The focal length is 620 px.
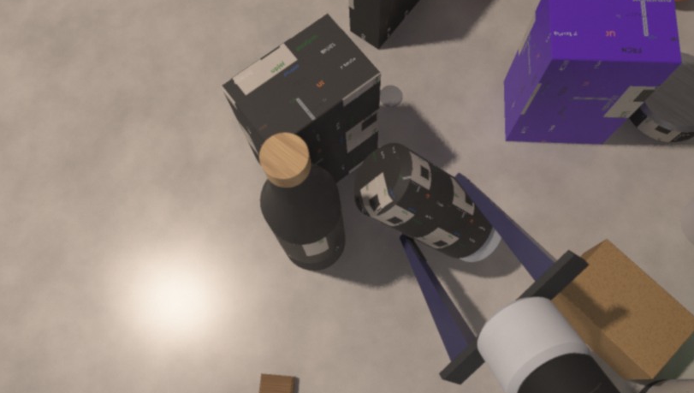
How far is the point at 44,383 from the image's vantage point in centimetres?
56.9

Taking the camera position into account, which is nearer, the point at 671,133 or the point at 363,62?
the point at 363,62

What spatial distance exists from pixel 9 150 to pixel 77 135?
0.070m

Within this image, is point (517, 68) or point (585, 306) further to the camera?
point (517, 68)

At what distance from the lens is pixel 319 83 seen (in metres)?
0.461

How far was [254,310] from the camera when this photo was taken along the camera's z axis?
582 mm

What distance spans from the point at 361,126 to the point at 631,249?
0.285 meters

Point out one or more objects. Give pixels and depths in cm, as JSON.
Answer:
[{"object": "coin", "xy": [390, 96], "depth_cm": 63.9}, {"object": "bottle", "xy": [301, 204], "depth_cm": 42.6}, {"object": "box", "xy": [625, 313], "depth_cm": 51.2}]

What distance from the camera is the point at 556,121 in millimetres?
570

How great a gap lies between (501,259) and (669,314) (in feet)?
0.480

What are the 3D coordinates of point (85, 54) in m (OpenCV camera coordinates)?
(-0.280, -0.152, 0.666)

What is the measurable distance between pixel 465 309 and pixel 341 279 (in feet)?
0.388

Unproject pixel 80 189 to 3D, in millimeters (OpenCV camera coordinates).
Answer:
(-266, -7, 622)

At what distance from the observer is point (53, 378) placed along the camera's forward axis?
57.0 centimetres

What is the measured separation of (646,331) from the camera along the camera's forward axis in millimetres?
507

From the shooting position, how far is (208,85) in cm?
65.1

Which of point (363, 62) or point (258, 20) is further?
point (258, 20)

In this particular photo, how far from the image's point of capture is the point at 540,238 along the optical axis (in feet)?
1.947
